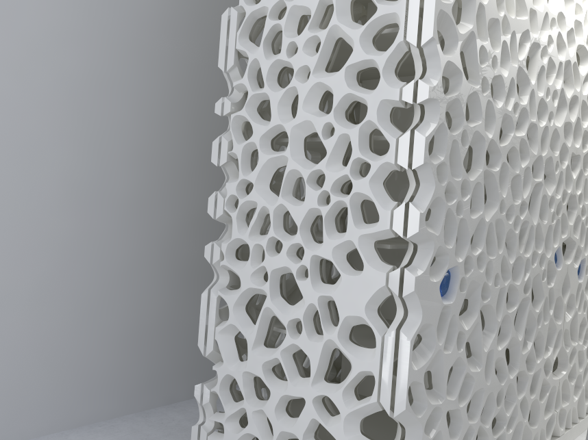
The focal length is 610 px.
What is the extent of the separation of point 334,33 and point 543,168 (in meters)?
1.56

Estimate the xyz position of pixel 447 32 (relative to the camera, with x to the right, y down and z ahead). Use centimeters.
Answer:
(65, -80, 257)

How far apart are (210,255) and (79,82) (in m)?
1.44

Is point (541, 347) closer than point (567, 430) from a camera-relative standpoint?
Yes

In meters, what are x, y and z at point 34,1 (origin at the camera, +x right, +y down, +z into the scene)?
(-1.49, -1.26, 3.46)

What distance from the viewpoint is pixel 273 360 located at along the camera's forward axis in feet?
9.59

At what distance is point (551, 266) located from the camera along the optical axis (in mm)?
3778

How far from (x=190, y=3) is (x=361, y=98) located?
7.29ft

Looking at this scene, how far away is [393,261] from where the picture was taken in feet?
11.7

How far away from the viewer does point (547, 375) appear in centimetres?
383

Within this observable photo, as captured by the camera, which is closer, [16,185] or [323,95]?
[323,95]

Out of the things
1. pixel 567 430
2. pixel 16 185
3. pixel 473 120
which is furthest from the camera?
pixel 567 430

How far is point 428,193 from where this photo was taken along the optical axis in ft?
8.21

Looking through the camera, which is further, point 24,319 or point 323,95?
point 24,319

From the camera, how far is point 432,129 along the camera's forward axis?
2466 mm

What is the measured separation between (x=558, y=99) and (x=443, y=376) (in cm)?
200

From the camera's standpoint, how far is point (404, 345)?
245 centimetres

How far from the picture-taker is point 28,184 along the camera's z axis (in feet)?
11.5

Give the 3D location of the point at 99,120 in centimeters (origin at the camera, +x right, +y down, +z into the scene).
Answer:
(-123, -63, 384)

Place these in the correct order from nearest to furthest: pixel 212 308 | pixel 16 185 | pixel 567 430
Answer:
pixel 212 308 < pixel 16 185 < pixel 567 430

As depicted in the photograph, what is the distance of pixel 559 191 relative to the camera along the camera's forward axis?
12.4 feet

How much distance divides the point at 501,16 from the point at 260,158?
1349 mm

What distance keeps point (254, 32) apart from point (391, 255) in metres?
1.48
